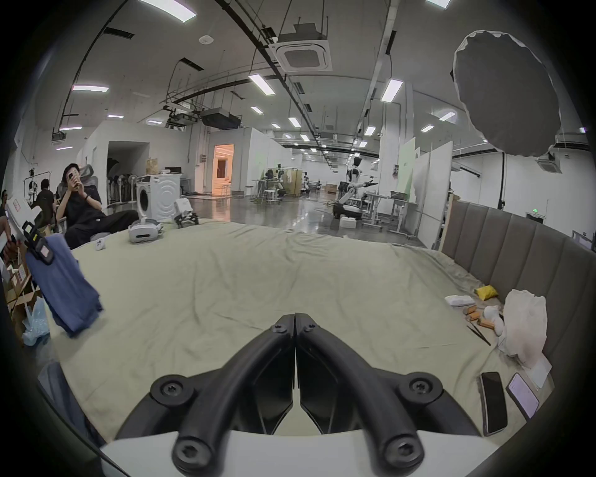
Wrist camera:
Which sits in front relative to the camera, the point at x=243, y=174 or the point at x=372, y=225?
The point at x=372, y=225
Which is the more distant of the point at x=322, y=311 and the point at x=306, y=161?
The point at x=306, y=161
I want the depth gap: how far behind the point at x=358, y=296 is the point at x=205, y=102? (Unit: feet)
15.3 feet
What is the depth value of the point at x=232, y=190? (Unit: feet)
22.5 feet
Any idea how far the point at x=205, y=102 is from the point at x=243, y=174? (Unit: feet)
11.9 feet
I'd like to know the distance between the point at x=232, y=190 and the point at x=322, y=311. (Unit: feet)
24.2 feet
